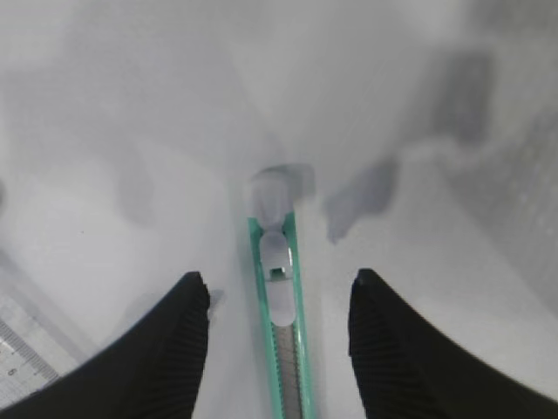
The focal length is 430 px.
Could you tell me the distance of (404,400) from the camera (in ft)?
0.25

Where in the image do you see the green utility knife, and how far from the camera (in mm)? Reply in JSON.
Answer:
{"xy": [282, 337], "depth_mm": 149}

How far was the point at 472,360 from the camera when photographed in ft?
0.25

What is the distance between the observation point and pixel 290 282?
0.14m

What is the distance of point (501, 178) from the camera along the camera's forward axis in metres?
0.15

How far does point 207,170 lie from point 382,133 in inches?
2.31

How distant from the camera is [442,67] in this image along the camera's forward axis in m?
0.14

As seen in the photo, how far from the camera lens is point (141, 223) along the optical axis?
0.14 m

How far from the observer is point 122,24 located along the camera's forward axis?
0.421 feet

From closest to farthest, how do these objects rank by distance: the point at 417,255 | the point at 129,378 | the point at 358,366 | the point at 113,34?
the point at 129,378, the point at 358,366, the point at 113,34, the point at 417,255

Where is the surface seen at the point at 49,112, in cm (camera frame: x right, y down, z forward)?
(-7.1, -2.5, 13.3)

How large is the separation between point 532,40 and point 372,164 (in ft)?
0.21

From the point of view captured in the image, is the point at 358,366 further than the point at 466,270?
No

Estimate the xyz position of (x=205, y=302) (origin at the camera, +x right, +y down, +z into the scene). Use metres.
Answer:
(-0.019, 0.028, 0.110)

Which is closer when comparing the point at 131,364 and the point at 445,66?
the point at 131,364

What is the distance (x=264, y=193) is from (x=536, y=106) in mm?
94

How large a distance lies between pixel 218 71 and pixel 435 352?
9.8 cm

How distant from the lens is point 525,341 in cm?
16.3
